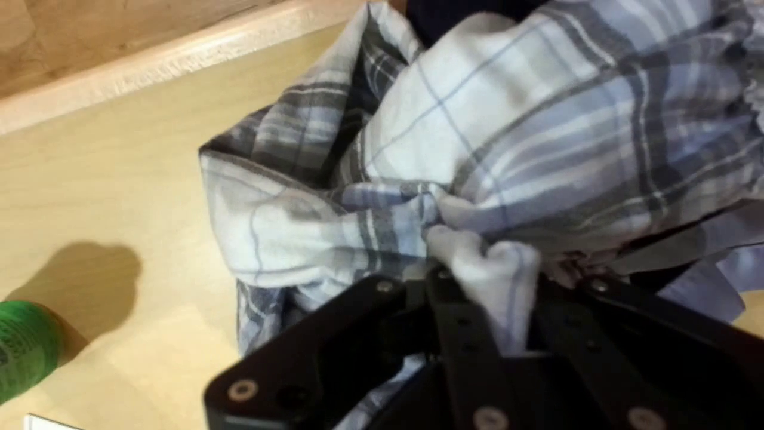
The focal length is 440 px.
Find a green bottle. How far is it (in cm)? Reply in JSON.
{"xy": [27, 349], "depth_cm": 30.8}
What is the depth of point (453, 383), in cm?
7.7
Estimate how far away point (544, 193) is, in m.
0.14
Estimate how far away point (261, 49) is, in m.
0.27
